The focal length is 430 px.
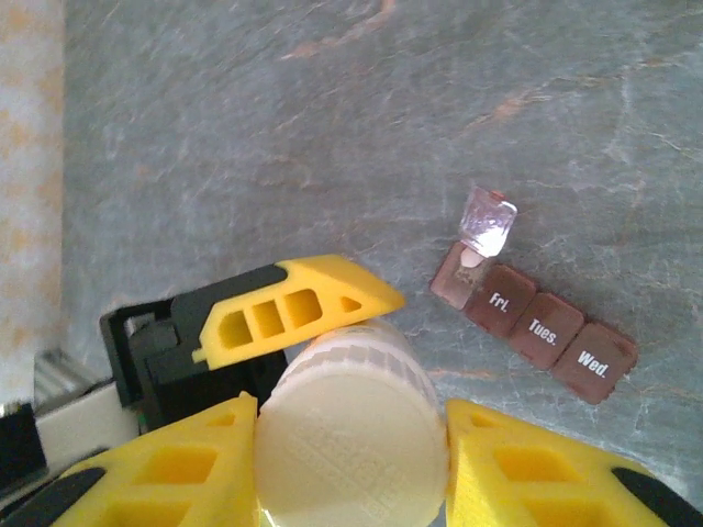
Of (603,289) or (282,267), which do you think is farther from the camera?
(603,289)

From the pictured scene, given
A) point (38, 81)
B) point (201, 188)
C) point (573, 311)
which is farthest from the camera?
point (38, 81)

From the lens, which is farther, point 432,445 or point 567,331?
point 567,331

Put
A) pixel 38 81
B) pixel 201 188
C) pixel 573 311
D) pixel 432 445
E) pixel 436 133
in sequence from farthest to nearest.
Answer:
pixel 38 81 > pixel 201 188 > pixel 436 133 > pixel 573 311 > pixel 432 445

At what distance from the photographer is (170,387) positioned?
14.3cm

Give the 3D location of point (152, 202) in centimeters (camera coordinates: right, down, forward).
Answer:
(-21.6, -6.1, 45.3)

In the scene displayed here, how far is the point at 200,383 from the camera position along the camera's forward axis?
154 millimetres

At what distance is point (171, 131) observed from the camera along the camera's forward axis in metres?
0.425

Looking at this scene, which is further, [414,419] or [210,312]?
[210,312]

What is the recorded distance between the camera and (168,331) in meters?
0.135

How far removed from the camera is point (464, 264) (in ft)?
0.862

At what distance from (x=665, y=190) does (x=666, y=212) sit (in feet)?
0.037

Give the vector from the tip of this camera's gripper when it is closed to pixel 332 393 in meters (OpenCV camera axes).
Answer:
(-0.005, -0.010, -0.012)

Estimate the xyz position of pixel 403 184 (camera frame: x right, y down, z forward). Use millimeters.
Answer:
(33, -52, 298)

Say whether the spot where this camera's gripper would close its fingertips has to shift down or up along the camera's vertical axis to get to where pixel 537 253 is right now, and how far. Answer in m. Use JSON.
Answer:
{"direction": "up", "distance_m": 0.039}

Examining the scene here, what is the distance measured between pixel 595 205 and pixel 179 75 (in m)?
0.379

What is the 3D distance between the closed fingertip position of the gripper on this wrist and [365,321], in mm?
43

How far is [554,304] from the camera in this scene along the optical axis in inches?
9.17

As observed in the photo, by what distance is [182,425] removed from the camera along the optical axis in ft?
0.252

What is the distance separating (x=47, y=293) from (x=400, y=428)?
2.405ft

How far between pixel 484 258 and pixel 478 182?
51mm

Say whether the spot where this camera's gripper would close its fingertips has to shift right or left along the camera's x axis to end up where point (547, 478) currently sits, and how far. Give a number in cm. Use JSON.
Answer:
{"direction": "right", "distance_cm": 3.1}

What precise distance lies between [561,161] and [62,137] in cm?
58.3

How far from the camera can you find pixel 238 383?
170 millimetres

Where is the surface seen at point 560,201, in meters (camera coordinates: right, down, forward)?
(0.118, -0.034, 0.247)

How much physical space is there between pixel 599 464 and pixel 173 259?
443 millimetres

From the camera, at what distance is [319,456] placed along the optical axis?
3.18 inches
